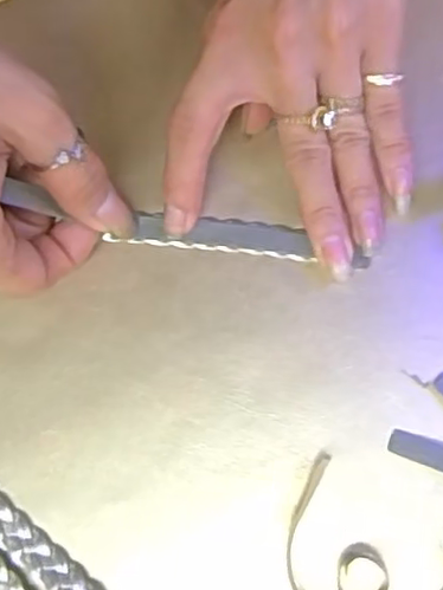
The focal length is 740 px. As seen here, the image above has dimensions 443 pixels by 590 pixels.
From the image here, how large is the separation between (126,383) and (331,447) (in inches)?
3.17

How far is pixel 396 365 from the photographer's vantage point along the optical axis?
27.6cm

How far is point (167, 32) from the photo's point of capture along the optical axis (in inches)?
11.92

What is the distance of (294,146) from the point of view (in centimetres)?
26.7

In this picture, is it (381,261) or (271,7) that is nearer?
(271,7)

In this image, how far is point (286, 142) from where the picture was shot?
0.27 m

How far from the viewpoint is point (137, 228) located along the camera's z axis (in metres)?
0.29

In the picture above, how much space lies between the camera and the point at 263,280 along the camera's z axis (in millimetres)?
283

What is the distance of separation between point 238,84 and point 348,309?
92 millimetres

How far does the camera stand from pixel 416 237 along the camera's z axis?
0.911 feet

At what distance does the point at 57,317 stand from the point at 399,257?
0.13 m

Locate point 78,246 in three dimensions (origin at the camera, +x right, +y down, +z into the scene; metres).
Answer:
(-0.052, -0.018, 0.281)

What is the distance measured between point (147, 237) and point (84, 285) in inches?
1.19

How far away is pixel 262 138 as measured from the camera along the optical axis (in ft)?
0.95

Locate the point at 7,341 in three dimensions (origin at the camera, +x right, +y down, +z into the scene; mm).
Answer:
(-81, 17, 292)

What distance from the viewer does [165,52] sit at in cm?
30.1

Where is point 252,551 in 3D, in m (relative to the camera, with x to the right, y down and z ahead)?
(0.012, 0.093, 0.270)

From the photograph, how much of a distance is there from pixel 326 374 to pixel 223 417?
0.137 feet

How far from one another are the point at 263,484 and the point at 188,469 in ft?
0.09

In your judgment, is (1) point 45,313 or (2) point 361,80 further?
(1) point 45,313

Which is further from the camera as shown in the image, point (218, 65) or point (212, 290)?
point (212, 290)
